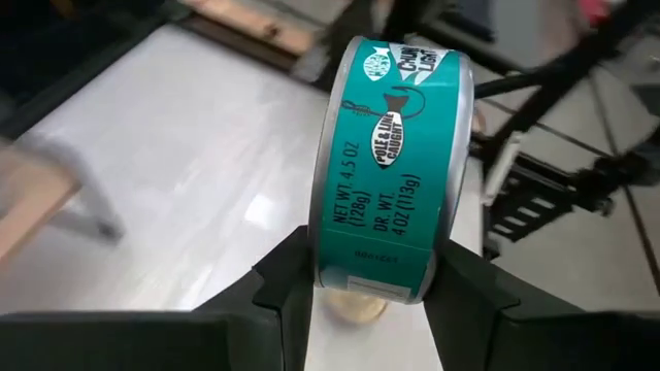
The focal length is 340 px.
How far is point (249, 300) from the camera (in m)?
0.061
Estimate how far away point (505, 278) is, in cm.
6.9
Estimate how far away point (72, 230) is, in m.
0.420
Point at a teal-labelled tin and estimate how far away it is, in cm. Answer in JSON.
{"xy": [395, 137], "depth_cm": 7.7}
